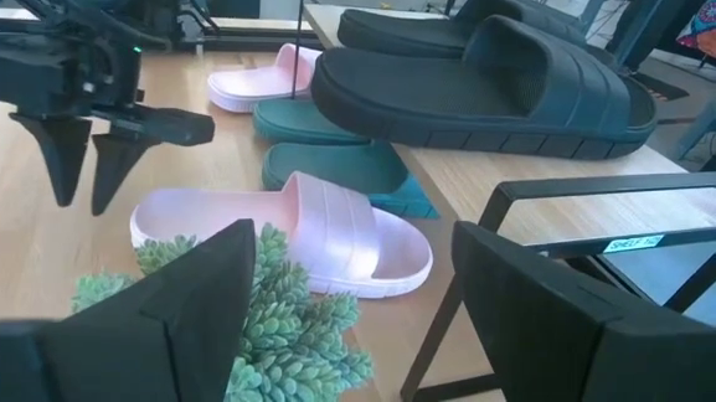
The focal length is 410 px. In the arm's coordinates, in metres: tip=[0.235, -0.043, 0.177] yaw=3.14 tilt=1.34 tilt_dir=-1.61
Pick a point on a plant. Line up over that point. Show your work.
Plant: pixel (295, 364)
Going straight down, the gripper lands at: (322, 385)
Gap right in the picture ≈ -0.010 m
Gap up in the picture ≈ 0.006 m
Picture right, in the arm's axes = (cos(yaw), sin(yaw)) = (cos(3.14), sin(3.14)) = (-1.000, 0.002)
Picture up, in the arm's axes = (-sin(yaw), cos(yaw)) = (-0.002, -1.000)
Move = gap right * picture right + gap up * picture up = -0.010 * (-1.000, 0.002) + 0.006 * (-0.002, -1.000) = (0.010, -0.006) m
Target = tip + move = (0.235, -0.043) + (0.010, -0.006) = (0.245, -0.049) m
Length of the move = sqrt(0.010^2 + (-0.006)^2) = 0.012 m
Lined up already (within 0.02 m)? 0.012 < 0.02, so yes
